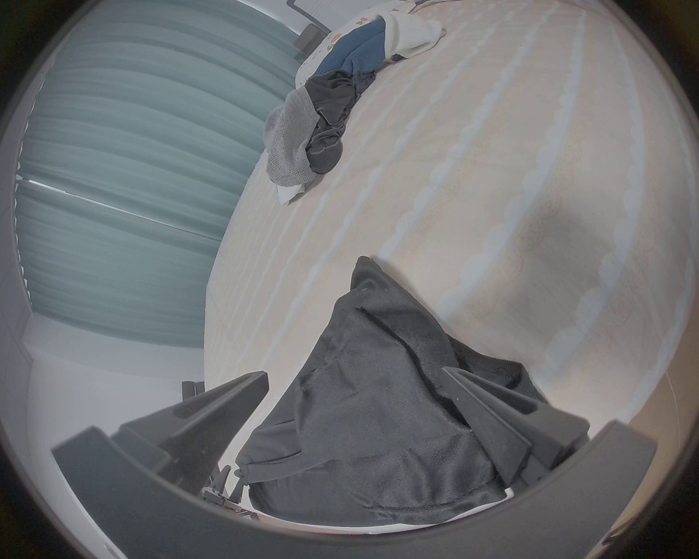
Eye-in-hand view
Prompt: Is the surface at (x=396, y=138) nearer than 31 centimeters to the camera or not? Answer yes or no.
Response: yes

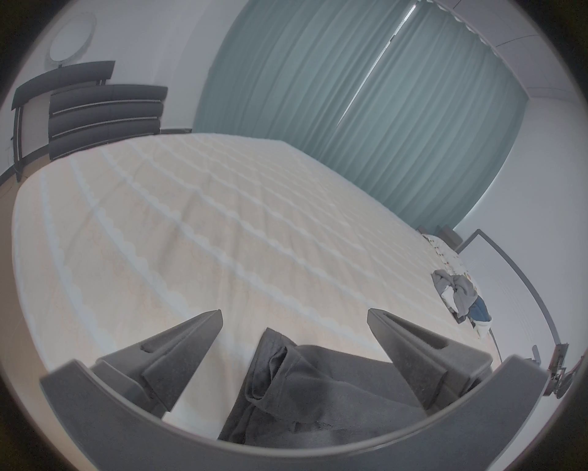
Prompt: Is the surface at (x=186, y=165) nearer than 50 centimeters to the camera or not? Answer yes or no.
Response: yes

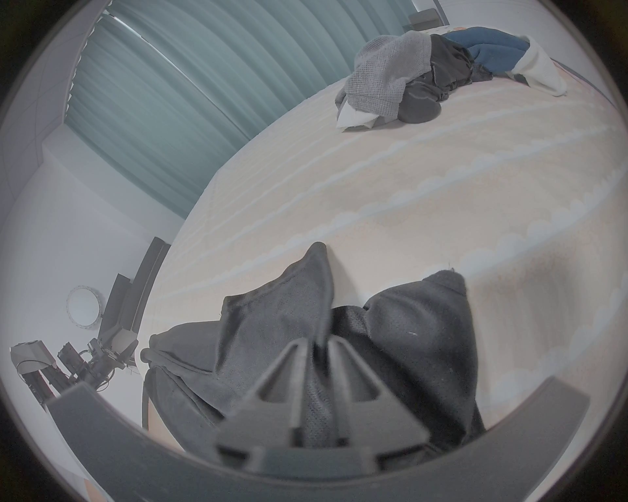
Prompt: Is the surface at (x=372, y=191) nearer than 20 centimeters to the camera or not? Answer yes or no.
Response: yes

